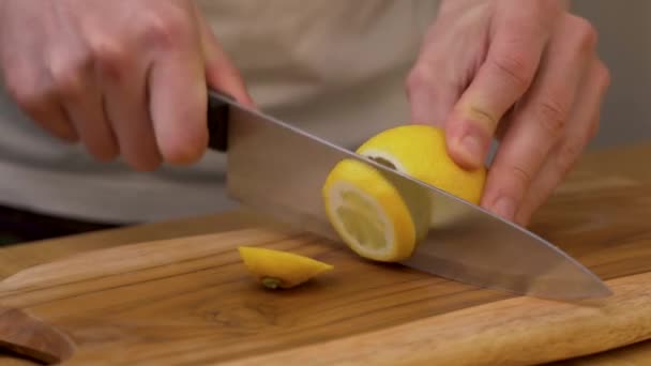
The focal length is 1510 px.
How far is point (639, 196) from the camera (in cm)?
89.4
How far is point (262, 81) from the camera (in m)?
0.941
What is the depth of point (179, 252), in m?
0.782
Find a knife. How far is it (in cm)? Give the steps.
Position in the image: (452, 233)
Edge pixels: (211, 134), (609, 294)
Apparent size = √((609 − 211)² + (294 − 134)²) = 429 px
Actual size ≈ 21.6 cm
Distance from the camera = focal length × actual size ÷ apparent size = 1510 × 21.6 ÷ 429 = 76.0 cm
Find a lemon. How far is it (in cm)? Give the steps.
Position in the image: (391, 197)
Edge pixels: (337, 231), (447, 154)
Apparent size = √((447 − 337)² + (231 − 154)²) = 134 px
Actual size ≈ 6.6 cm
Distance from the camera = focal length × actual size ÷ apparent size = 1510 × 6.6 ÷ 134 = 74.4 cm
